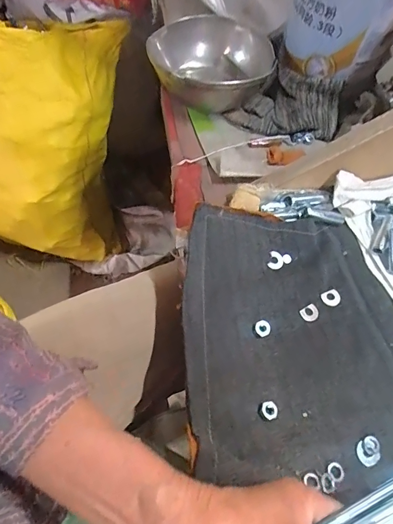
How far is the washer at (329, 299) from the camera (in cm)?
36.5
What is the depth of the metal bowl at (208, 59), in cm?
47.5
